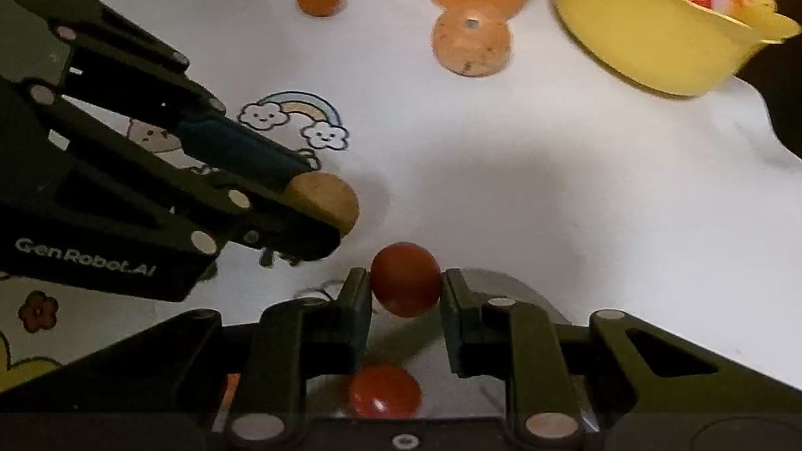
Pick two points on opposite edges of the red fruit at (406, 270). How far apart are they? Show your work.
Actual size ≈ 2.3 cm
Edges: (406, 242), (406, 317)
Size in pixels = 317 − 242 = 75 px
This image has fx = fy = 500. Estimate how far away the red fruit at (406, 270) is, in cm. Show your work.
Depth = focal length × actual size / size in pixels = 500 × 2.3 / 75 = 15.3 cm
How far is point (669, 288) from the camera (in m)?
0.236
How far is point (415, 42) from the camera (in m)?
0.319
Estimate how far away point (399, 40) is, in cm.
31.7
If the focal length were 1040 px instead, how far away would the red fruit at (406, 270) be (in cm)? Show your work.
Depth = focal length × actual size / size in pixels = 1040 × 2.3 / 75 = 31.9 cm
